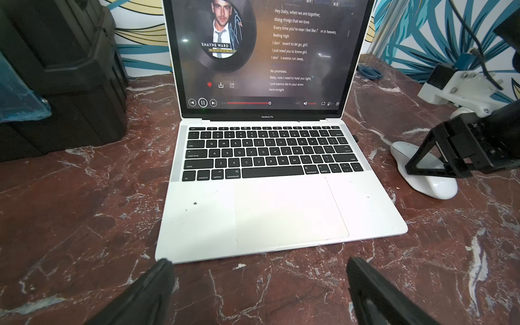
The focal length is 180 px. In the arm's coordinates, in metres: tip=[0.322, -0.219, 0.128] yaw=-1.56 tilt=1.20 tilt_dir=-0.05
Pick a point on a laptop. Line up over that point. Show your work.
Laptop: at (280, 207)
Going straight down, the gripper lands at: (243, 297)
Error right in the image ≈ 0.043 m
Error up in the image ≈ 0.091 m
Image right, in the arm's axes = (cos(yaw), sin(yaw)) = (cos(-1.56), sin(-1.56)) = (0.011, -1.000)
Image up, in the arm's axes = (-sin(yaw), cos(yaw)) = (1.000, 0.011)
Move = error right × image right + error up × image up = 0.043 × (0.011, -1.000) + 0.091 × (1.000, 0.011) = (0.091, -0.042) m
Target = tip + move = (0.322, -0.219) + (0.091, -0.042) = (0.413, -0.261) m
Distance to move = √(0.091² + (-0.042)²) = 0.100 m
Lined up already (within 0.02 m)? 0.100 ≥ 0.02, so no
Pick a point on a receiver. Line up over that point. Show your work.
Receiver: at (355, 138)
Going straight down, the gripper lands at: (243, 297)
Error right in the image ≈ 0.198 m
Error up in the image ≈ 0.232 m
Image right, in the arm's axes = (cos(yaw), sin(yaw)) = (cos(-1.56), sin(-1.56)) = (0.011, -1.000)
Image up, in the arm's axes = (-sin(yaw), cos(yaw)) = (1.000, 0.011)
Move = error right × image right + error up × image up = 0.198 × (0.011, -1.000) + 0.232 × (1.000, 0.011) = (0.234, -0.195) m
Target = tip + move = (0.322, -0.219) + (0.234, -0.195) = (0.556, -0.414) m
Distance to move = √(0.234² + (-0.195)²) = 0.305 m
Lined up already (within 0.02 m)? 0.305 ≥ 0.02, so no
